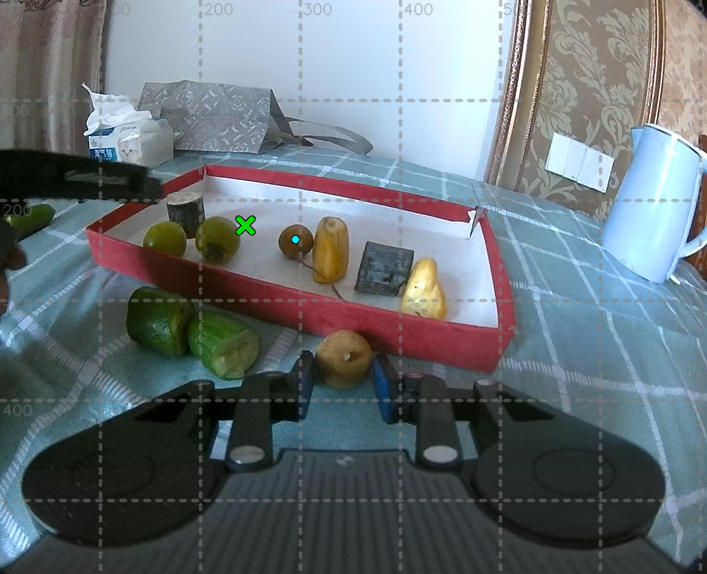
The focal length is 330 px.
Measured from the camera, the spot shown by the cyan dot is 25.2 centimetres away.
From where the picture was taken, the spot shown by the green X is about 29.9 centimetres away.
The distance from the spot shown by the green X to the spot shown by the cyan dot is 7.5 centimetres.
